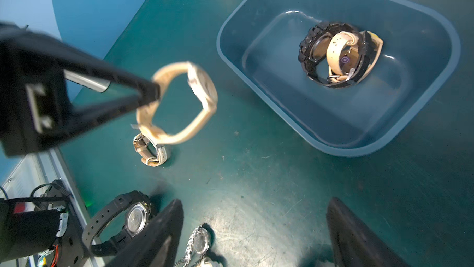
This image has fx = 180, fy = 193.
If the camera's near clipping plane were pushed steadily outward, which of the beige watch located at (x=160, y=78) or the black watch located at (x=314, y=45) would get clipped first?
the beige watch
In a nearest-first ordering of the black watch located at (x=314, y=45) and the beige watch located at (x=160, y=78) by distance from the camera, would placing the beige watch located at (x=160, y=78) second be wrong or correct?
wrong
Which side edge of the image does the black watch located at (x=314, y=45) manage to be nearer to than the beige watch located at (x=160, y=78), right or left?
right
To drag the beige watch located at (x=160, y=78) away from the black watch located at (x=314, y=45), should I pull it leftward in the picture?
yes
